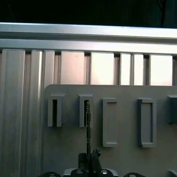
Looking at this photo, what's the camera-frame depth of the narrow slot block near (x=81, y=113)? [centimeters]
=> Approx. 19.0cm.
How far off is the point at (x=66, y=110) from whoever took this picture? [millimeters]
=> Approx. 204mm.
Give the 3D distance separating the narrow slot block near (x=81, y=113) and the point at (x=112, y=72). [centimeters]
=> Approx. 6.8cm.
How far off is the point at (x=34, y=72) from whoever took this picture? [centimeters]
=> Approx. 20.8cm.
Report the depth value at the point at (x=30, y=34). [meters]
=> Approx. 0.210m.
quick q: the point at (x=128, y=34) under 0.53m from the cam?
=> Yep.
